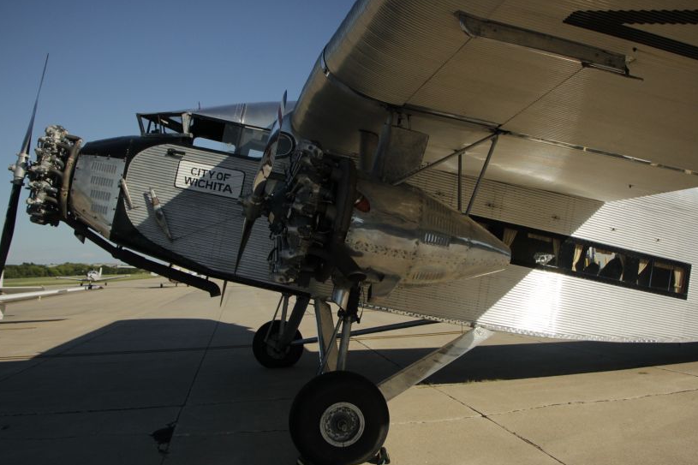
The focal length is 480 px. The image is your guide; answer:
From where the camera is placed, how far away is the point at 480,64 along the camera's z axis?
3.40 m

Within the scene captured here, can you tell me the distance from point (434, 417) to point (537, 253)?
2.45 m

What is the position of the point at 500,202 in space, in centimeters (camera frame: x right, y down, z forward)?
(192, -38, 597)

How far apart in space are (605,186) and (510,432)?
3.10 meters

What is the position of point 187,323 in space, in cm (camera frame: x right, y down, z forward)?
(-453, 254, 1398)

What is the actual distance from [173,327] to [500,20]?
1234 centimetres

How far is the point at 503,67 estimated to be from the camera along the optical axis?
3379 mm

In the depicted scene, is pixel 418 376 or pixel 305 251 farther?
pixel 418 376

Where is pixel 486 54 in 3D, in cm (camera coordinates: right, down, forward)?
(95, -123, 324)

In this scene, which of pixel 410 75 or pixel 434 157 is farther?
pixel 434 157

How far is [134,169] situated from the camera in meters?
5.23

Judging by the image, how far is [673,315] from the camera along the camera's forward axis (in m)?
6.62

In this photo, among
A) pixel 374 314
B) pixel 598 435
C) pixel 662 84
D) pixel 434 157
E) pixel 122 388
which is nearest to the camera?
pixel 662 84

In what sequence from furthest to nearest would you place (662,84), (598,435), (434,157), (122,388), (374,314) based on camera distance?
1. (374,314)
2. (122,388)
3. (434,157)
4. (598,435)
5. (662,84)

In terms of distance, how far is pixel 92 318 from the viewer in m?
16.5

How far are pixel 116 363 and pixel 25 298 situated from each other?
495 inches

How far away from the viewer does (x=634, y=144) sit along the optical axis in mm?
4363

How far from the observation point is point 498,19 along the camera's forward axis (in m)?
2.84

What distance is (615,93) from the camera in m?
3.53

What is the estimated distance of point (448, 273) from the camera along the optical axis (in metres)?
4.54

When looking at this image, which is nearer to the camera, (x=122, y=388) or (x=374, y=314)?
(x=122, y=388)

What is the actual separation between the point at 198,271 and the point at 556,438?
12.9ft

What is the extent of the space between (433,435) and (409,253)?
1755 mm
